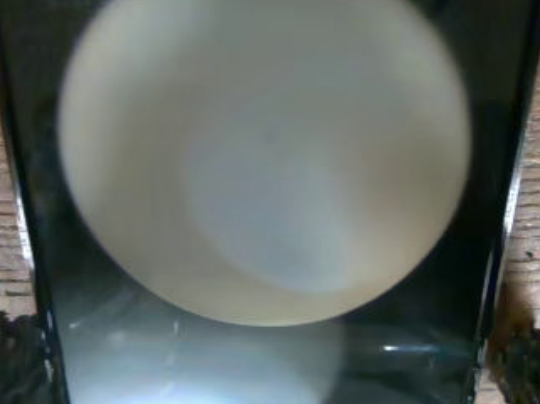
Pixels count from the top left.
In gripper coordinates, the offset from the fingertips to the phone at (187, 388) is 17 mm to the left, 2 mm down and 5 mm back.
